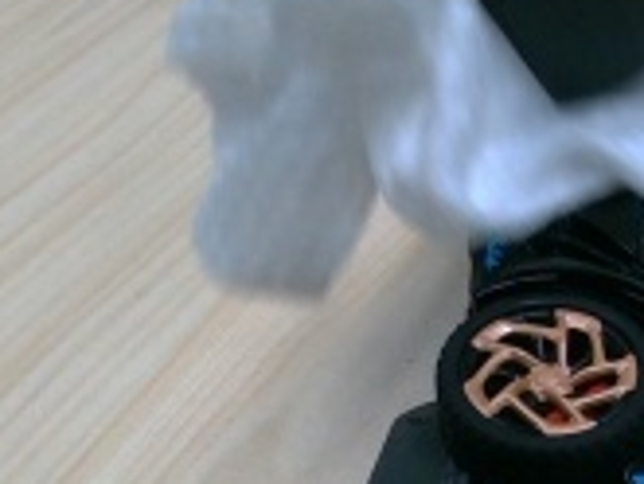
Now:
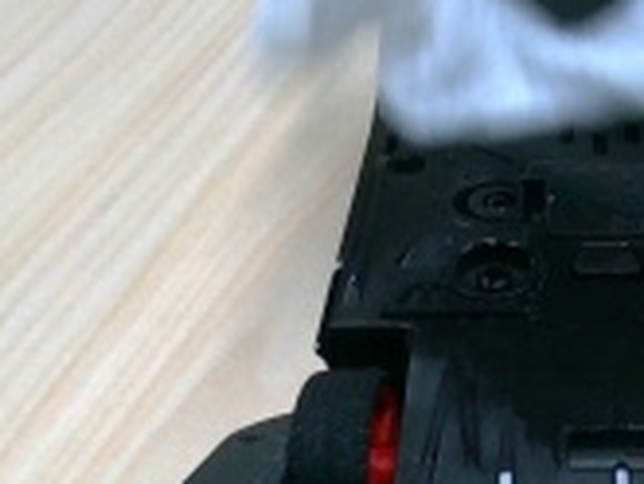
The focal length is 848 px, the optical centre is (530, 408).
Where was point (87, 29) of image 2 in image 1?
[134, 129]
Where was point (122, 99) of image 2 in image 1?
[163, 196]
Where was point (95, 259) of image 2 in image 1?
[129, 341]
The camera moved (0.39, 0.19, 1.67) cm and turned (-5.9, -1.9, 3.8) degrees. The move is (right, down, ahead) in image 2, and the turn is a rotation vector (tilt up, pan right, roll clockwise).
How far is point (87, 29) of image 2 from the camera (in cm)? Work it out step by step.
Same point in image 1: (134, 129)
Lens distortion: small
Without the rotation = (134, 129) rotated by (5.9, 1.9, -3.8) degrees = (132, 61)
Parallax in x = 132 - 87 = 45 px
Pixels from centre = 132 - 530 = -398 px
Depth = (focal length * move right - pixels from centre * move ahead) / parallax = (848 * 0.39 - (-398) * 1.67) / 45 = (330.72 - (-664.66)) / 45 = 995.38 / 45 = 22.1 cm
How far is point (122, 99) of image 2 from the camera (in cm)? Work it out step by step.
Same point in image 1: (163, 196)
Lens distortion: small
Without the rotation = (163, 196) rotated by (5.9, 1.9, -3.8) degrees = (169, 129)
Parallax in x = 169 - 122 = 47 px
Pixels from centre = 169 - 530 = -361 px
Depth = (focal length * move right - pixels from centre * move ahead) / parallax = (848 * 0.39 - (-361) * 1.67) / 47 = (330.72 - (-602.87)) / 47 = 933.59 / 47 = 19.9 cm
